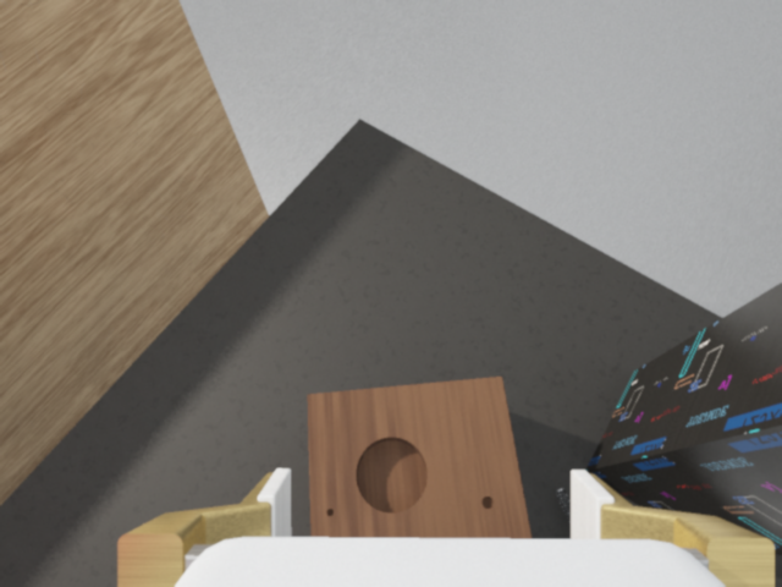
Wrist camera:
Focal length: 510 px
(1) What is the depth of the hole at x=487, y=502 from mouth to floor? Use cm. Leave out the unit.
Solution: 0.6
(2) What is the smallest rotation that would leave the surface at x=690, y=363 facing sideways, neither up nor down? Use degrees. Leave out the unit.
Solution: 0
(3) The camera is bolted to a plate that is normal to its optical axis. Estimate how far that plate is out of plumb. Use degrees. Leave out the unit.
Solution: 66
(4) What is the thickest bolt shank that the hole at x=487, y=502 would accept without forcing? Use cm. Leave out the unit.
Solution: 0.7
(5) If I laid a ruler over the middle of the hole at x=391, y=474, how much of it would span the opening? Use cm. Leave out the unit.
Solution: 4.3
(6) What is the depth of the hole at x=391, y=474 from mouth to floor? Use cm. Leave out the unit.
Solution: 1.5
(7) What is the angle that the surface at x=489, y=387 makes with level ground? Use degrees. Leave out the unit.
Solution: 0
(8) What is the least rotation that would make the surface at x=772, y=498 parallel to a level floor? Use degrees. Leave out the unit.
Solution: 90
